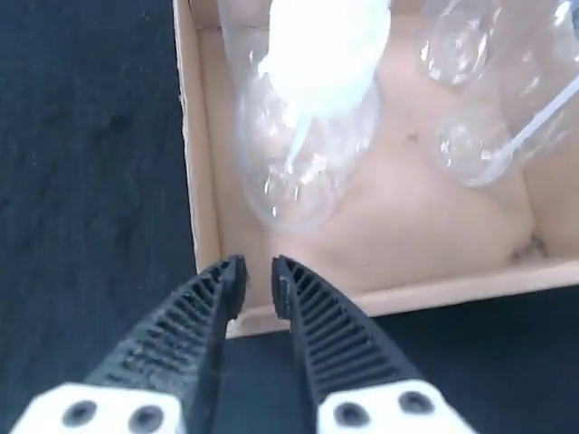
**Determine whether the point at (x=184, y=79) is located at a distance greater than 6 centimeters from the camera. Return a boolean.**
True

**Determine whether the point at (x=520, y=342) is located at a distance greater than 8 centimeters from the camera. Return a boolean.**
True

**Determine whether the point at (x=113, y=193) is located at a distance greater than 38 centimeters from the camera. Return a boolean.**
False

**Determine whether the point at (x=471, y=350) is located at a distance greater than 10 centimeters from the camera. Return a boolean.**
True

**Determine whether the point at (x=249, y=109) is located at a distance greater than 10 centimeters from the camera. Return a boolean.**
True

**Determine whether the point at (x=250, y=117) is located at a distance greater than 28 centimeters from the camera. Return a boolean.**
False

